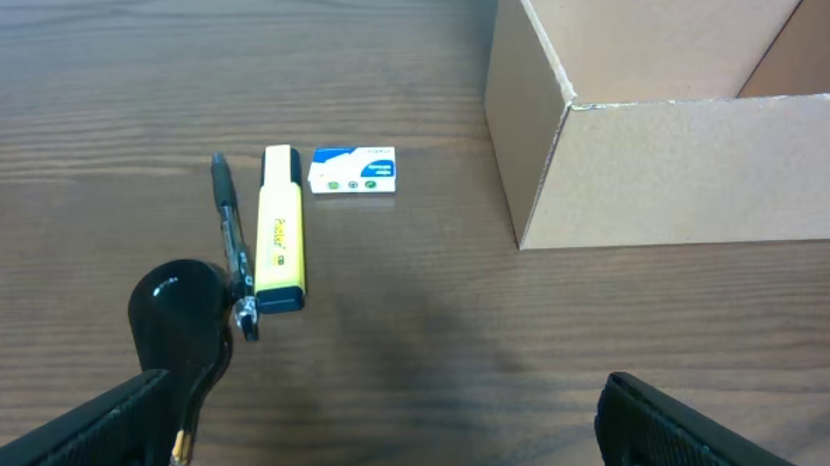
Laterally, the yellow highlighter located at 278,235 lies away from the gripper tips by 2.3 inches left.
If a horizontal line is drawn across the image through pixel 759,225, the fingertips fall below it.
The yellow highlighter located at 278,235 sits 9.8 inches from the camera.
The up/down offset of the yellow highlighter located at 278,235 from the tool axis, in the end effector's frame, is 1.5 inches down.
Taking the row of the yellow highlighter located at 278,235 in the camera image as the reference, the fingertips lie below it.
